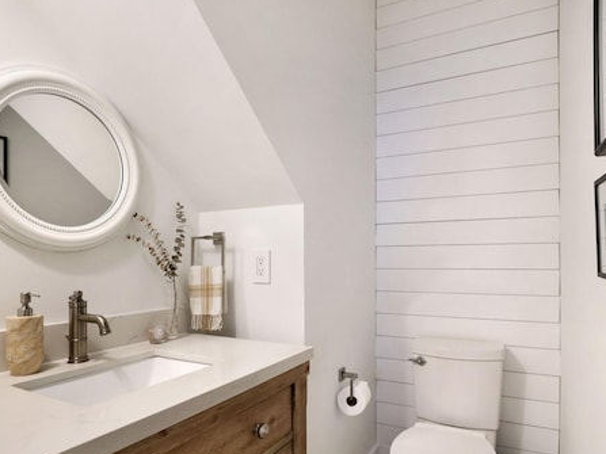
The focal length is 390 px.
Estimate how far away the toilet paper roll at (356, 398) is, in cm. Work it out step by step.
Edges: (354, 380), (354, 416)
Real size ≈ 16.4 cm
Size in pixels = 416 - 380 = 36 px
Distance from the camera = focal length × real size / size in pixels = 390 × 16.4 / 36 = 177.7 cm
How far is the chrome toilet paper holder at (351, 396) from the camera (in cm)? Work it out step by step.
Edges: (348, 371), (348, 405)
Real size ≈ 15.4 cm
Size in pixels = 405 - 371 = 34 px
Distance from the camera = focal length × real size / size in pixels = 390 × 15.4 / 34 = 176.6 cm
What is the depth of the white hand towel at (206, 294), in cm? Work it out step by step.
Edges: (206, 265), (206, 331)
Real size ≈ 25.5 cm
Size in pixels = 331 - 265 = 66 px
Distance from the camera = focal length × real size / size in pixels = 390 × 25.5 / 66 = 150.7 cm
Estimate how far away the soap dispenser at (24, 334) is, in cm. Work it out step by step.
Edges: (24, 291), (24, 375)
Real size ≈ 21.9 cm
Size in pixels = 375 - 291 = 84 px
Distance from the camera = focal length × real size / size in pixels = 390 × 21.9 / 84 = 101.7 cm
